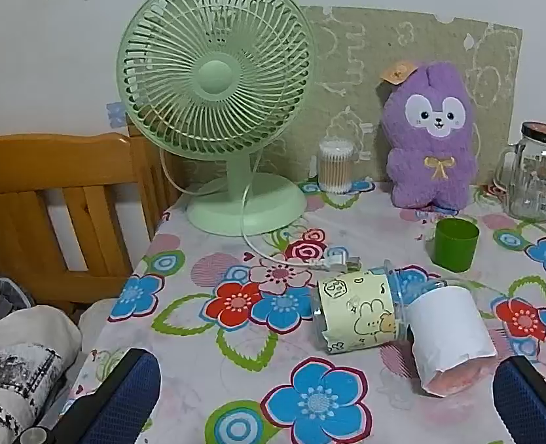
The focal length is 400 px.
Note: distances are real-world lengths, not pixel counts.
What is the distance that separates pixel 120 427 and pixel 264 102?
37.7cm

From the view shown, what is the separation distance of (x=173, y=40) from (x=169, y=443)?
0.372 metres

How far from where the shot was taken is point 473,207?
56.2 centimetres

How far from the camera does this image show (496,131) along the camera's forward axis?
59.6cm

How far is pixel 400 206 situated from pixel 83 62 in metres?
0.567

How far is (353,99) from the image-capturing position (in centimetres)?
60.3

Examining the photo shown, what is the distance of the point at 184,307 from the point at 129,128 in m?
0.340

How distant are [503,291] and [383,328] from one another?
182 millimetres

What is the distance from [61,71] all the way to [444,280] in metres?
0.671

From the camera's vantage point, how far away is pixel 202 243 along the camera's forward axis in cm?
51.2

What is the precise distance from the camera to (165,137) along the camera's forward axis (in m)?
0.440

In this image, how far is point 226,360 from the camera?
0.340 metres

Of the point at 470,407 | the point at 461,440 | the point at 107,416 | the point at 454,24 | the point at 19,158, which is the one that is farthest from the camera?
the point at 19,158

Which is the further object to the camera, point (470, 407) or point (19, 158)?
point (19, 158)

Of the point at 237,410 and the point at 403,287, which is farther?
the point at 403,287

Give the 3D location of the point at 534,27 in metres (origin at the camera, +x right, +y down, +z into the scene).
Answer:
(0.417, -0.330, 0.503)

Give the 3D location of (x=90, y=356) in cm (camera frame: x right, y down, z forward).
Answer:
(-18.0, 12.6, 34.5)

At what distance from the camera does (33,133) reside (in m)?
0.639

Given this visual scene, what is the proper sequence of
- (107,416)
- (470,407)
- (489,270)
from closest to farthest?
1. (107,416)
2. (470,407)
3. (489,270)

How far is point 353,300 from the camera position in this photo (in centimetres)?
31.2

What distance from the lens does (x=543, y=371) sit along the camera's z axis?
0.921 ft

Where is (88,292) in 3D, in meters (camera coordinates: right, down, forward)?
(-0.401, 0.145, 0.791)

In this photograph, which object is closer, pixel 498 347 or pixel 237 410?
pixel 237 410
